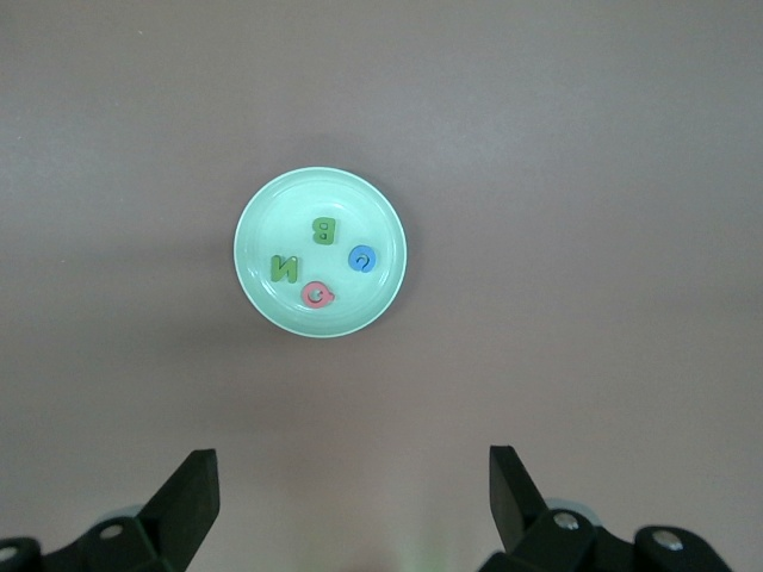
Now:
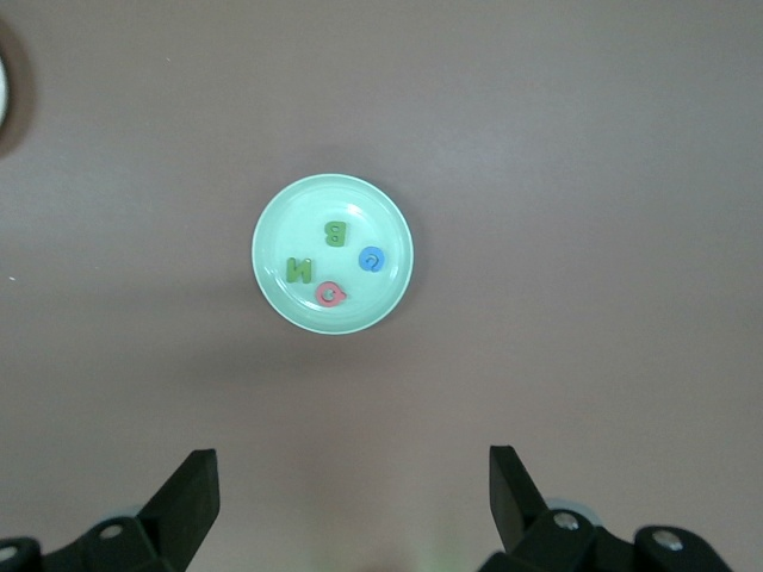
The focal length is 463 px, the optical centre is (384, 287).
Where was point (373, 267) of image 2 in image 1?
[364, 267]
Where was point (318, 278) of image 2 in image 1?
[305, 277]
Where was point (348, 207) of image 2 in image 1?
[338, 203]
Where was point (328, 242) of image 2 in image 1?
[316, 239]
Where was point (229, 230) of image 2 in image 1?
[209, 224]
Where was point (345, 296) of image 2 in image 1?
[333, 296]
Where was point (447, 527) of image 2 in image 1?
[434, 528]
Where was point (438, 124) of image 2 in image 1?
[436, 116]
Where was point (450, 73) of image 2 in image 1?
[450, 60]
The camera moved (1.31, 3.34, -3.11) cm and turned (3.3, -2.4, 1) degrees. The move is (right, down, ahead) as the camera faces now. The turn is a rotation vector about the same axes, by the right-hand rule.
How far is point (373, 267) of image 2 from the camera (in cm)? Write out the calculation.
In image 1: (364, 267)
Lens distortion: small
With the camera's turn undone = (364, 267) rotated by (-3.3, 2.4, -1) degrees = (383, 294)
Shift in y = 294 - 267 = 27 px
Pixels from centre = 294 - 287 = 7 px
Depth = (focal length * move down - pixels from centre * move ahead) / shift = (463 * 3.34 - 7 * (-3.11)) / 27 = (1546.42 - (-21.77)) / 27 = 1568.19 / 27 = 58.1 cm
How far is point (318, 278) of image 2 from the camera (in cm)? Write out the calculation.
In image 1: (305, 277)
Lens distortion: small
With the camera's turn undone = (305, 277) rotated by (-3.3, 2.4, -1) degrees = (325, 305)
Shift in y = 305 - 278 = 27 px
Pixels from centre = 305 - 287 = 18 px
Depth = (focal length * move down - pixels from centre * move ahead) / shift = (463 * 3.34 - 18 * (-3.11)) / 27 = (1546.42 - (-55.98)) / 27 = 1602.4 / 27 = 59.3 cm
